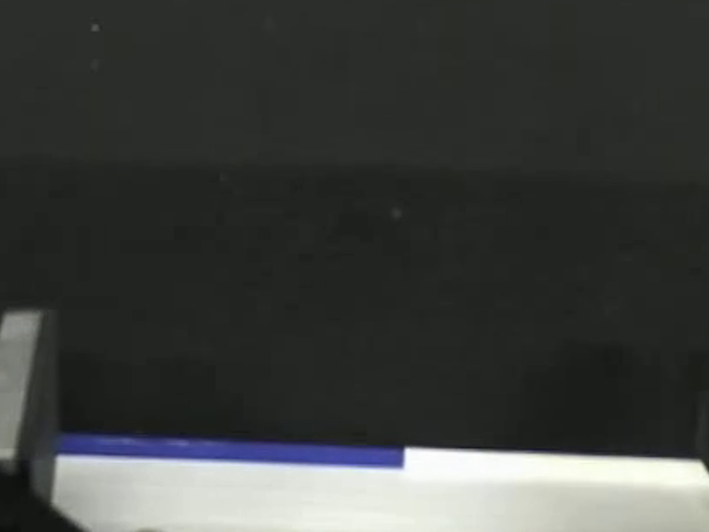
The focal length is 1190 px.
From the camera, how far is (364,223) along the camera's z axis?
0.170 meters

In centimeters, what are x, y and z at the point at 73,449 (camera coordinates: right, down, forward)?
(-4.0, 2.6, 16.6)

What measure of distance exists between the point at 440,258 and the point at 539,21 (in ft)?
0.114

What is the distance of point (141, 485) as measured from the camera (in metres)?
0.155

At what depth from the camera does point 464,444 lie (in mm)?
179

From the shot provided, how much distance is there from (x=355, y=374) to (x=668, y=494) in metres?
0.043

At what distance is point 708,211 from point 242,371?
0.223ft

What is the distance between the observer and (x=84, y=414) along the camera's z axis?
17.1cm

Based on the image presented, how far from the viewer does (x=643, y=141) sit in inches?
6.75

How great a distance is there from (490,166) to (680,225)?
0.027 m

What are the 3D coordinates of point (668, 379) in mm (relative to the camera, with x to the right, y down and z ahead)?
(43, 16, 180)

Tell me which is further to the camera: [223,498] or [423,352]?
[423,352]

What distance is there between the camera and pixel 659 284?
0.176 m

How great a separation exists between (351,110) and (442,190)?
0.017 metres

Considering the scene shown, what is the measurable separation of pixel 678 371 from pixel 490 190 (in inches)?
1.48

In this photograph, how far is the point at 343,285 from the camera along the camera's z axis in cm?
17.1

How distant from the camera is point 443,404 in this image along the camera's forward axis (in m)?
0.177

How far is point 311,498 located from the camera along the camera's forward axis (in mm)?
155

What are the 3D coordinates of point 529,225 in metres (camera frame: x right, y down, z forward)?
(0.023, -0.006, 0.172)
